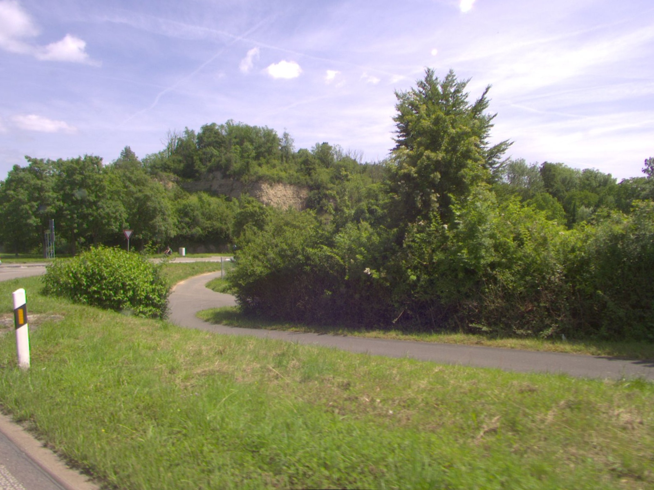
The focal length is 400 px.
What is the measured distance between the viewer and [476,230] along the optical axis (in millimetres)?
12599

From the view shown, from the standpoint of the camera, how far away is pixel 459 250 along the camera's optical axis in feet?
38.9

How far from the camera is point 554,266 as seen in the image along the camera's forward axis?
1010 cm

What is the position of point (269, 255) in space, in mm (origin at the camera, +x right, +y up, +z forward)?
(-2461, -446, 17299)

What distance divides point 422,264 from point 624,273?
5167 mm

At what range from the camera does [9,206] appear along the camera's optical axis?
48127 millimetres

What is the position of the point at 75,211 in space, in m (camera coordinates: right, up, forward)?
(-31.47, 4.05, 50.46)

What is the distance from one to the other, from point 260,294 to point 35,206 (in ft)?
147

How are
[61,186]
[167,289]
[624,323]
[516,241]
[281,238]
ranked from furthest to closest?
[61,186] → [281,238] → [167,289] → [516,241] → [624,323]

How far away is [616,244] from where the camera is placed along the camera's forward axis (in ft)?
30.1

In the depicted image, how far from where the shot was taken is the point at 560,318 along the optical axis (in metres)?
9.93

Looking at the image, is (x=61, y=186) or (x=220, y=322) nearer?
(x=220, y=322)

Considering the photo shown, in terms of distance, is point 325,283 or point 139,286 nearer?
point 139,286

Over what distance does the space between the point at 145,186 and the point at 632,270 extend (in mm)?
60476

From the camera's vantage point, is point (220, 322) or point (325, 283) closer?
point (325, 283)

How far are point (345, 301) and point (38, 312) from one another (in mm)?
8762

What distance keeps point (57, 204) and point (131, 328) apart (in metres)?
51.9

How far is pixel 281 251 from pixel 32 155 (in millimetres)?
50522

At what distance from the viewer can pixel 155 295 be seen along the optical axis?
39.1ft

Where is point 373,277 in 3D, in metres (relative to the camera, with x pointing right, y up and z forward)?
(1.43, -0.96, 12.31)

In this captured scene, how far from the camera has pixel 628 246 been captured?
913 centimetres

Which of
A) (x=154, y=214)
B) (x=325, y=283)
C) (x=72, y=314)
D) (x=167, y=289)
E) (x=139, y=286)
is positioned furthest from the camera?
(x=154, y=214)

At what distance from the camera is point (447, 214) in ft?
46.3
